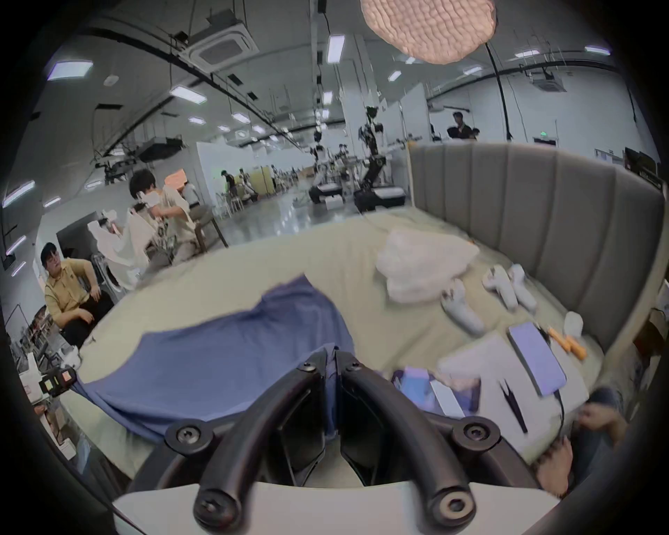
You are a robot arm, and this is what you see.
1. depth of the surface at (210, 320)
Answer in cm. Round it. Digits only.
49
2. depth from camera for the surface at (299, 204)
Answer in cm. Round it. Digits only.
438
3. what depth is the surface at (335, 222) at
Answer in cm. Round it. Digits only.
105
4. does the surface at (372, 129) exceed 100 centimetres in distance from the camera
yes
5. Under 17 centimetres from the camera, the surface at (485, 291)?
no
